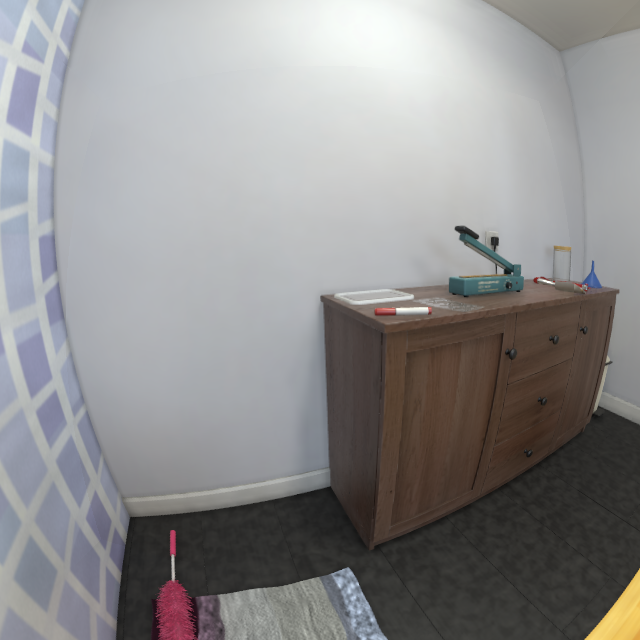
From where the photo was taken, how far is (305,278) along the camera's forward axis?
1.029 m

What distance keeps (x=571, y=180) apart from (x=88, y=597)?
280.4 cm

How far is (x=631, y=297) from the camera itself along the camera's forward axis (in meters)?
1.272

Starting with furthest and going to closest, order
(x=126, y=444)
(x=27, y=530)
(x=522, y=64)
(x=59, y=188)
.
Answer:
1. (x=522, y=64)
2. (x=126, y=444)
3. (x=59, y=188)
4. (x=27, y=530)

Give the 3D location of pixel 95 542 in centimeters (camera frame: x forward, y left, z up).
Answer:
(64.0, 67.1, -66.5)

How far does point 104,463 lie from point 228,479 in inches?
18.73

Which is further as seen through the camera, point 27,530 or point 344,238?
point 344,238

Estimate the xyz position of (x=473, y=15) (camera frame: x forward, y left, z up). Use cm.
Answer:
(99.0, -78.2, 155.1)

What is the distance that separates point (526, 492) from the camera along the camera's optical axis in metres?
1.022

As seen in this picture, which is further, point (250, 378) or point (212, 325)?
point (250, 378)

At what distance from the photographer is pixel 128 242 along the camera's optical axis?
2.707 feet

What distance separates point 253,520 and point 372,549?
0.454m

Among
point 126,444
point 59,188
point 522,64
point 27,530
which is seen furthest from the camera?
point 522,64

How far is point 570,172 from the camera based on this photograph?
139.7 centimetres

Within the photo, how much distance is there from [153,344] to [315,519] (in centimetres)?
84.6

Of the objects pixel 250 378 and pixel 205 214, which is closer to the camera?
pixel 205 214

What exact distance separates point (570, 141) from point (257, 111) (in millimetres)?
1871

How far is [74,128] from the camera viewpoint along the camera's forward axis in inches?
26.52

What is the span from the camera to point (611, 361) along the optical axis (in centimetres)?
133.2

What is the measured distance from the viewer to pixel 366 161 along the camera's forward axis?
100.6 centimetres

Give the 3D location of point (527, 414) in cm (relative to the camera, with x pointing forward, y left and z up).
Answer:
(97.3, -75.2, -34.2)

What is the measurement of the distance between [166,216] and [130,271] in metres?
0.196

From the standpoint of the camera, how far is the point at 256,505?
3.690 feet
